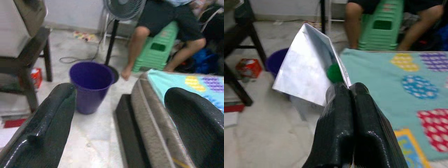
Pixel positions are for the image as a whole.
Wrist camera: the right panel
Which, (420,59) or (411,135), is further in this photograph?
(420,59)

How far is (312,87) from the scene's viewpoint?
4.56 inches

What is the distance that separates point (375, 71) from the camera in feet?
2.016

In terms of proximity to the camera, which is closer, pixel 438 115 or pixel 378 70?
pixel 438 115

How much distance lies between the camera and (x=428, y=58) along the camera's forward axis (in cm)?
69.7

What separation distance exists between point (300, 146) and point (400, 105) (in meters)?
0.608

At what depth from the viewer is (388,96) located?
519 millimetres

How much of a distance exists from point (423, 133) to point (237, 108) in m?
1.042

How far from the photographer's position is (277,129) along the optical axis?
86.8cm

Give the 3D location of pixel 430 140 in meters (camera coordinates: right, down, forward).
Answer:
(0.275, 0.170, 0.410)

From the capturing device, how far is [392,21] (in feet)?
3.800

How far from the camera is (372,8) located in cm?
101.1

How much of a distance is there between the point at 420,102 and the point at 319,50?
50.5cm

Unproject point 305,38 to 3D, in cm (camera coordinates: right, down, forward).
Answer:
(-2.6, -3.7, 12.1)

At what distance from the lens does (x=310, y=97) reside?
0.113m

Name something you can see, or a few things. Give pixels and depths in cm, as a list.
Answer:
- silver foil packet (306, 68): 11.8 cm

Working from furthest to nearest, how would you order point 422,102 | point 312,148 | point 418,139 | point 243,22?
point 243,22 > point 422,102 > point 418,139 > point 312,148

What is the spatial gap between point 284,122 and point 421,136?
0.761m
